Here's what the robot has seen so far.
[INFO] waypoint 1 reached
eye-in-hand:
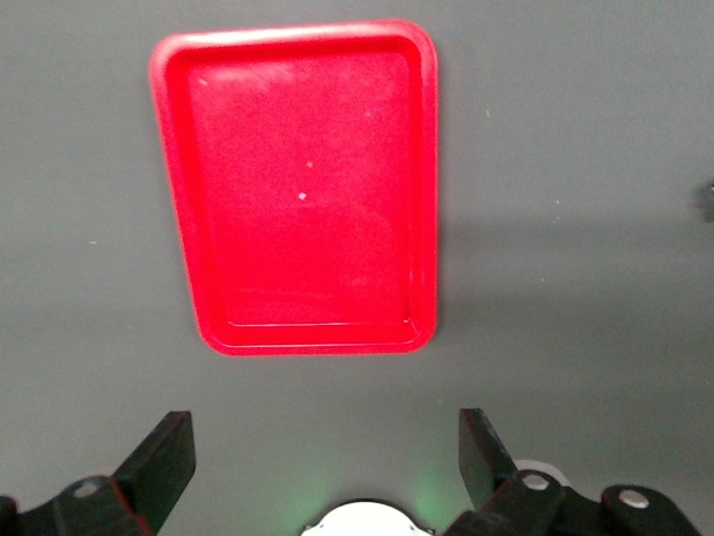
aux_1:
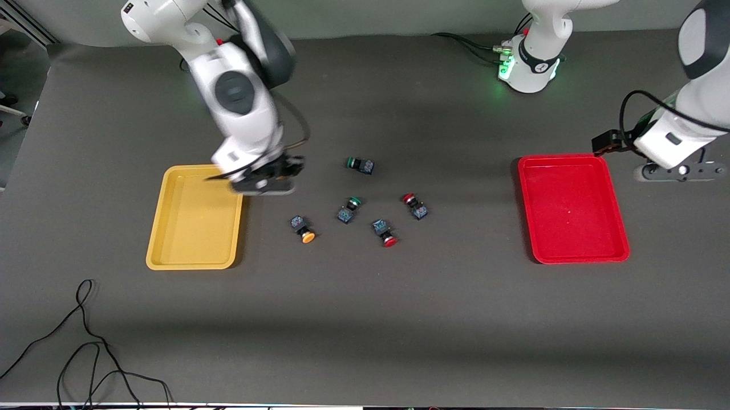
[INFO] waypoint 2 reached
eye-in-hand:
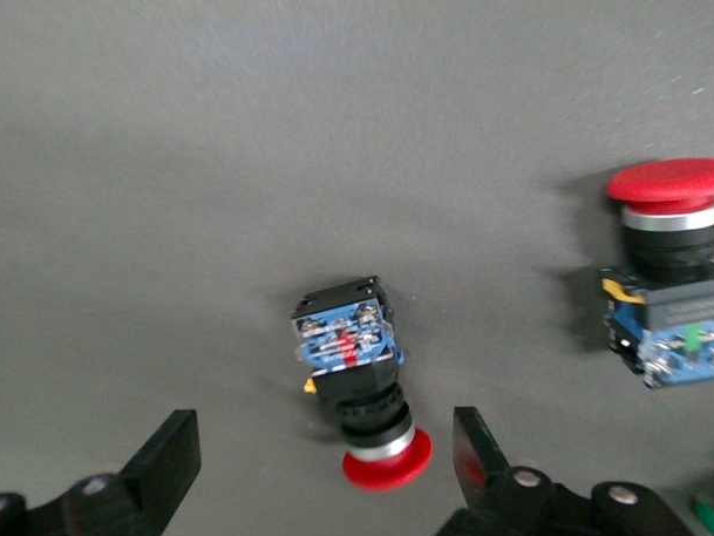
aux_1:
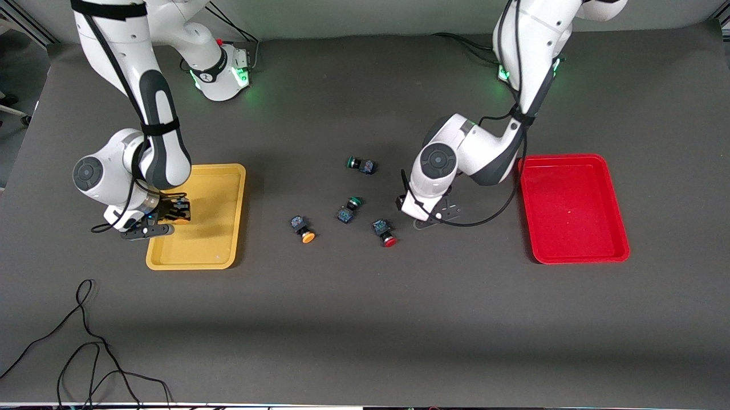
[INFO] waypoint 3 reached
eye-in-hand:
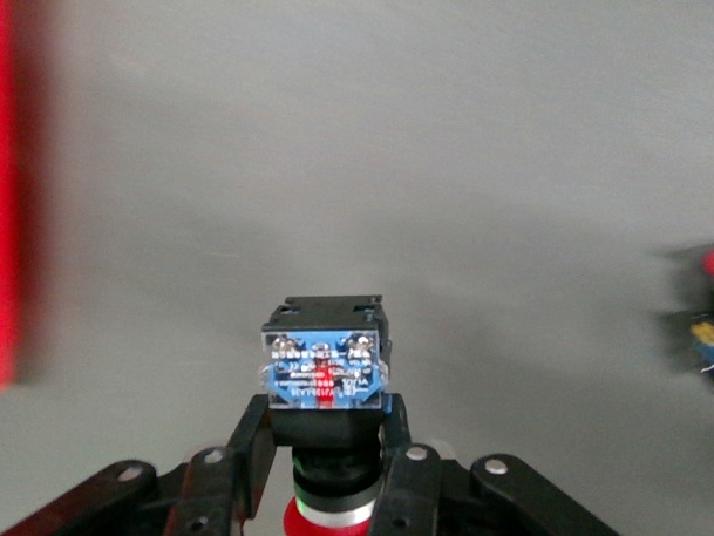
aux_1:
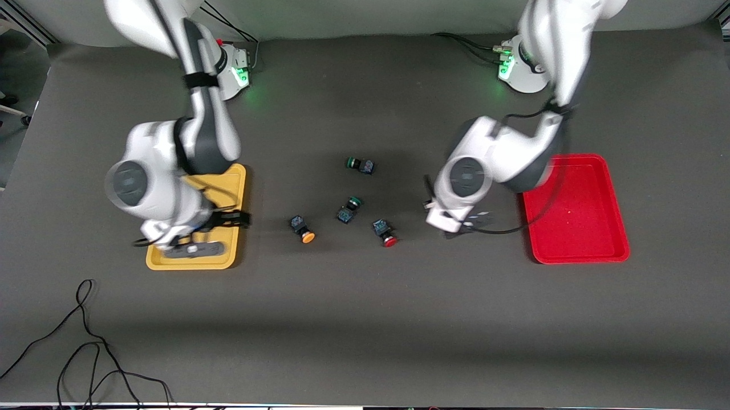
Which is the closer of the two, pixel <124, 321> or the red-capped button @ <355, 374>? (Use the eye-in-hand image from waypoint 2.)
red-capped button @ <355, 374>
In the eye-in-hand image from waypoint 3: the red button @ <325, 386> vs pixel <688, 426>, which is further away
pixel <688, 426>
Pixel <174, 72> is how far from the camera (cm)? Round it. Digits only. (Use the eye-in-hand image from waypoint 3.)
24
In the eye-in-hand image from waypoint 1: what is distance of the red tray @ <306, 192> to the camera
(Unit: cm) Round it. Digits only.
48
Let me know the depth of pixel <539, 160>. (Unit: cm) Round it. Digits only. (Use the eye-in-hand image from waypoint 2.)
17
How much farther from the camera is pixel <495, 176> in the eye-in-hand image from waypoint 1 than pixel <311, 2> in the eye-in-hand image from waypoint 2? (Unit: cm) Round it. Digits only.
30
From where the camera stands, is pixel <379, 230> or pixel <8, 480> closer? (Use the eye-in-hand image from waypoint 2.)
pixel <379, 230>
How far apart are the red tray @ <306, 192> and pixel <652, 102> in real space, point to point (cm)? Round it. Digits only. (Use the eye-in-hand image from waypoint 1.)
35
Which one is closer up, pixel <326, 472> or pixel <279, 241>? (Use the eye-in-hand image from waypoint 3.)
pixel <326, 472>
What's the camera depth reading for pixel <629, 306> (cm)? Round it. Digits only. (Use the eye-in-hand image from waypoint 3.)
25
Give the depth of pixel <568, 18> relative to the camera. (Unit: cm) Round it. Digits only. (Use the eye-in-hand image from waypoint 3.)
21
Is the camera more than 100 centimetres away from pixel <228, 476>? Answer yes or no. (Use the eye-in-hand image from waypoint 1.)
no
